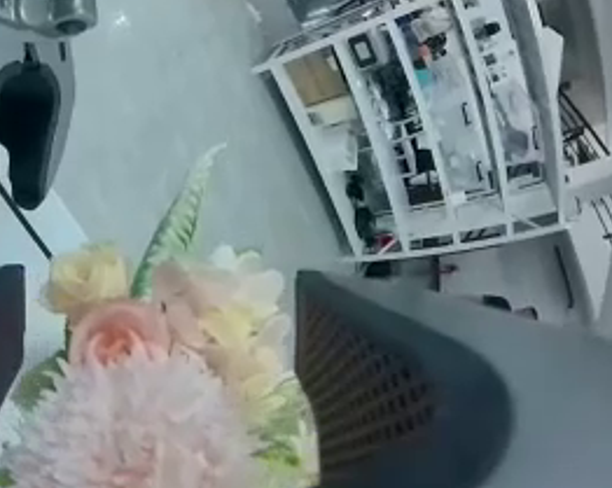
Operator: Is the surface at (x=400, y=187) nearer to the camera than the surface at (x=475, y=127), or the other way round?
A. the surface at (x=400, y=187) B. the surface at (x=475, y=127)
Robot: B
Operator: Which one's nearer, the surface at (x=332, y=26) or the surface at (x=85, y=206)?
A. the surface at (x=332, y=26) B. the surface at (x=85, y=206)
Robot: B
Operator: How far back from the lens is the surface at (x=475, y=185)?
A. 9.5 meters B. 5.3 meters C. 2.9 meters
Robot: C
